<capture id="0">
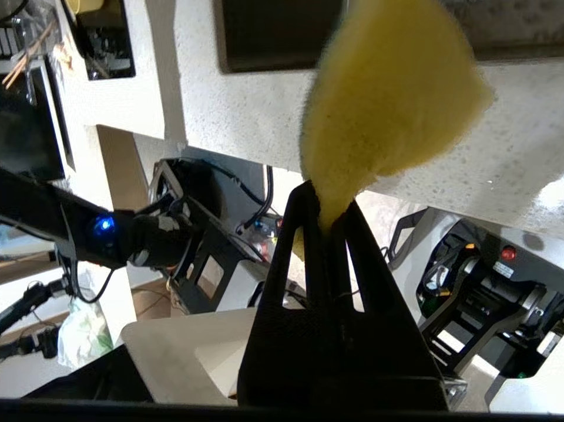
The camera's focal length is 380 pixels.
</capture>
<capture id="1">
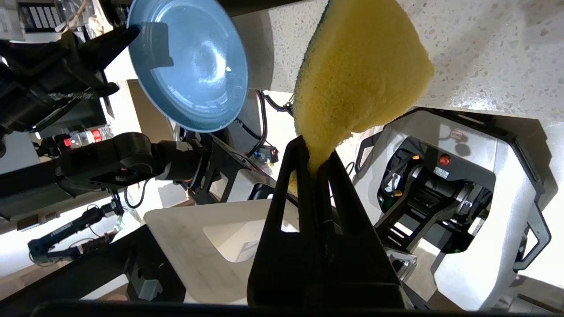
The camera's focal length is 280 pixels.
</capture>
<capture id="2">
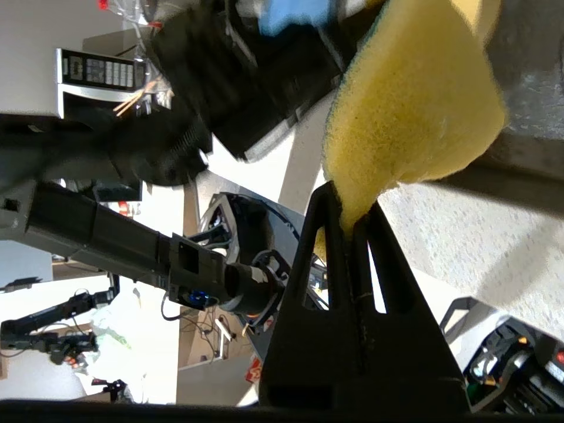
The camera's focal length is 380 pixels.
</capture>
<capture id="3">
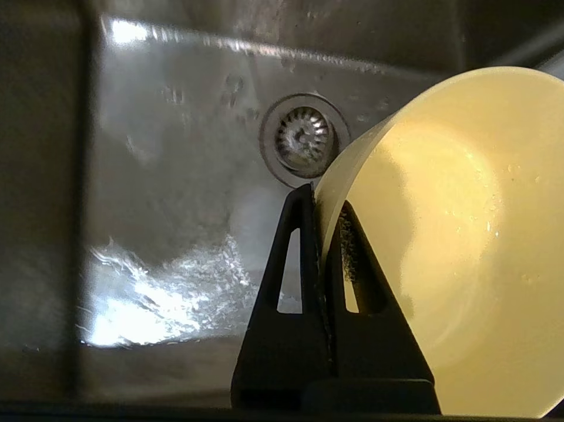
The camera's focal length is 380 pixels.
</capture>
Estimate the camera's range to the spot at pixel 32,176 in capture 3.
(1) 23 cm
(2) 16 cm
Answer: (1) 23 cm
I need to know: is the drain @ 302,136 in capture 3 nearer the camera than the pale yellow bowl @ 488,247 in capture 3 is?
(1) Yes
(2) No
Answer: (2) No
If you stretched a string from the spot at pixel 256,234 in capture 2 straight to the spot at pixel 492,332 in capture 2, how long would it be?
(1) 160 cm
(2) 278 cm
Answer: (1) 160 cm
